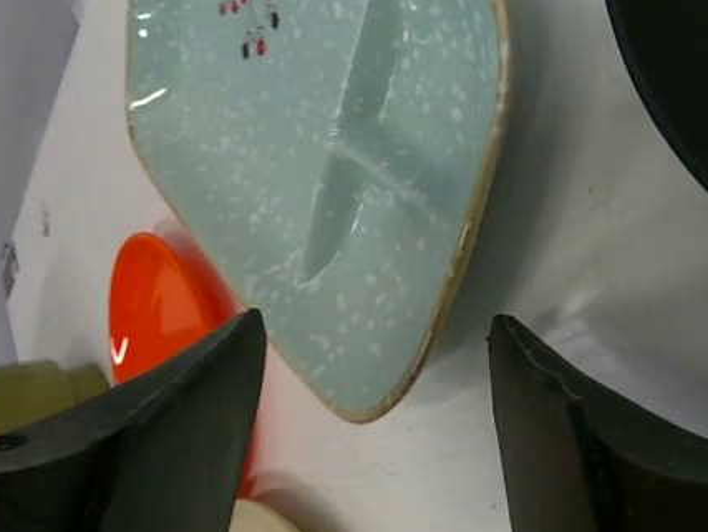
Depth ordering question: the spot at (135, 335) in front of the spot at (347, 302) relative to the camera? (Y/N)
N
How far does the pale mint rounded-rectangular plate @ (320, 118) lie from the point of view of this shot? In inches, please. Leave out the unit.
8.6
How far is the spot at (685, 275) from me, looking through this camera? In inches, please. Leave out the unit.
5.0
